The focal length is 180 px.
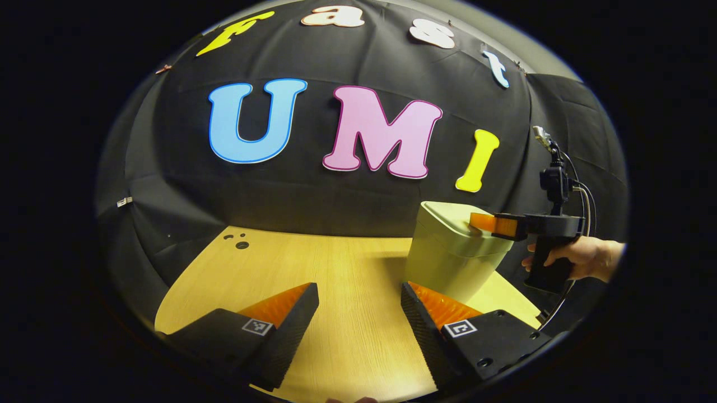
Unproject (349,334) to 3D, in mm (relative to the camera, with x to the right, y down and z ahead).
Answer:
(-20, 319, 302)

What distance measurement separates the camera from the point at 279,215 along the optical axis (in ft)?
1.982

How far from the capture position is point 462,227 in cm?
28.6

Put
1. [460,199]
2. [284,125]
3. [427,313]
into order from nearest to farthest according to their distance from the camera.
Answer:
[427,313]
[284,125]
[460,199]

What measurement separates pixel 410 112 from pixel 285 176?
1.480ft

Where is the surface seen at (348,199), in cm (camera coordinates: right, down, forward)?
(-3.6, -2.9, 59.6)

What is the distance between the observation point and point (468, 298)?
362 mm

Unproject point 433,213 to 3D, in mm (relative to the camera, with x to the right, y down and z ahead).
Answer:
(164, 16, 369)

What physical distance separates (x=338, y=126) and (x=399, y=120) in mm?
184

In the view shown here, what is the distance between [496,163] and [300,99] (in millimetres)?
821

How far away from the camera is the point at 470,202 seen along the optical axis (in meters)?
0.683

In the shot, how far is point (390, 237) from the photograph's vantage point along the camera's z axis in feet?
2.370

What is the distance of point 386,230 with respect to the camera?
2.259 feet

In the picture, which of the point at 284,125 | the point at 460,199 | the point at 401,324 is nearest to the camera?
the point at 401,324

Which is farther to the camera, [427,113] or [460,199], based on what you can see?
[460,199]

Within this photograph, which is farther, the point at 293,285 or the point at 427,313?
the point at 293,285

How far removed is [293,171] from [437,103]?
0.537m

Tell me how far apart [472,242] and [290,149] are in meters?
0.518

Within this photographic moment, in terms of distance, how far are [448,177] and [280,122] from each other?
601mm

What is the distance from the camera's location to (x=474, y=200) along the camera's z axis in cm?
68.5

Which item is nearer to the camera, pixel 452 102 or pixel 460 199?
pixel 452 102

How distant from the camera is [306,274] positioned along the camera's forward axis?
1.580 ft

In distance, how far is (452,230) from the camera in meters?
0.283
